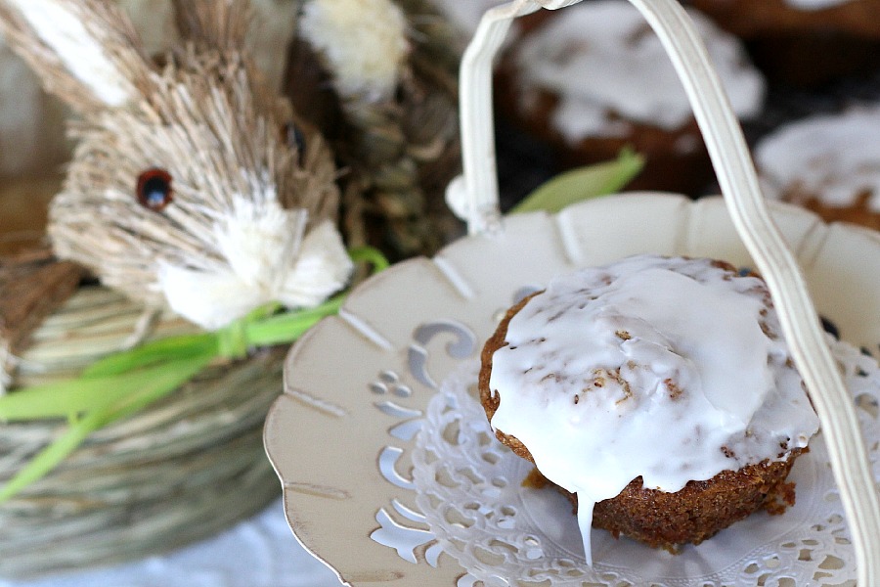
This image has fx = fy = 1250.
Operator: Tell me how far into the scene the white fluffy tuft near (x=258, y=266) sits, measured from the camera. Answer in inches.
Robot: Somewhere near 12.7 inches.
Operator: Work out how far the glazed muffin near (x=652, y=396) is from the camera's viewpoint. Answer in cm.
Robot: I'd say 26.8 centimetres.
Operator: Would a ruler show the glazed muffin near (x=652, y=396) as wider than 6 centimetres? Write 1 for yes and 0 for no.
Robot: 1
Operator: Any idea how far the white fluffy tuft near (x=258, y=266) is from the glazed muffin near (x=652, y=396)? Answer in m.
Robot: Around 0.111 metres, point to point.
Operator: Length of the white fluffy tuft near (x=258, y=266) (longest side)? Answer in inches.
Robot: 1.9 inches end to end.
